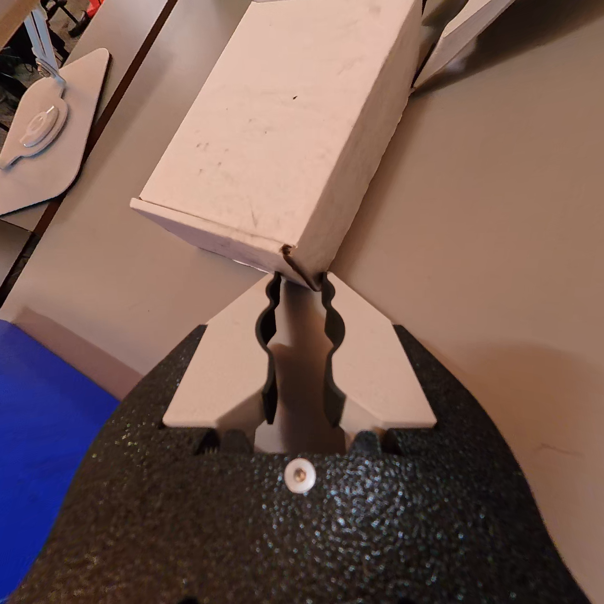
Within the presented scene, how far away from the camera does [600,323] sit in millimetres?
110

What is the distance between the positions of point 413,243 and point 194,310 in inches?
5.86

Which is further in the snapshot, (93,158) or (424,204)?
(93,158)

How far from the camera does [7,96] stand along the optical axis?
2183mm

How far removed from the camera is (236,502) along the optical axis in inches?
1.83

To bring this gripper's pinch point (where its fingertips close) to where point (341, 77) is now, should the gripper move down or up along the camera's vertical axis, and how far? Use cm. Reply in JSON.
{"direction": "up", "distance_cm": 9.6}

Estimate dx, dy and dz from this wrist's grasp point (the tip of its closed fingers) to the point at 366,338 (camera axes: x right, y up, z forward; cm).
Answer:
(2.3, -2.7, -6.3)

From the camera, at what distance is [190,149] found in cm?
14.2

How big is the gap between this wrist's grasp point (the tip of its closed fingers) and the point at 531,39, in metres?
0.201

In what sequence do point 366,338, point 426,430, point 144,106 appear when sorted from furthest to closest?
point 144,106, point 366,338, point 426,430

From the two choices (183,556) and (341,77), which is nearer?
(183,556)

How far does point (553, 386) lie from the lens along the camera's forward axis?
10.9cm

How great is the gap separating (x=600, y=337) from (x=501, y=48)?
0.595 feet

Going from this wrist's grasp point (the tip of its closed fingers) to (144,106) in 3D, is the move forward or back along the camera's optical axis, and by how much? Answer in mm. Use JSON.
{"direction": "forward", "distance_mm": 114}

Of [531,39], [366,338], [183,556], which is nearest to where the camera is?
[183,556]

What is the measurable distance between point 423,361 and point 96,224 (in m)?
0.296

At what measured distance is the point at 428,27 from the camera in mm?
180

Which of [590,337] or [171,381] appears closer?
[171,381]

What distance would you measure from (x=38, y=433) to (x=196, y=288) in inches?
4.17

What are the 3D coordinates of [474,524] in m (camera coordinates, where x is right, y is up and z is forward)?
(0.030, -0.039, 0.044)

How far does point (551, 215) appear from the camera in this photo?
126mm

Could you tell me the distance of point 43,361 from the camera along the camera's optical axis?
0.183 metres

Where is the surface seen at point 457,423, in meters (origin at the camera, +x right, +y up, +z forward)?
(0.039, -0.030, 0.063)

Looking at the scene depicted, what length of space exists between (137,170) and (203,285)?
0.505 feet

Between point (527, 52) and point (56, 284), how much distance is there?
1.294 ft

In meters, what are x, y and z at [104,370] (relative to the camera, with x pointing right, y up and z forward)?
(-0.147, -0.051, 0.188)

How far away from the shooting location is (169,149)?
5.78 inches
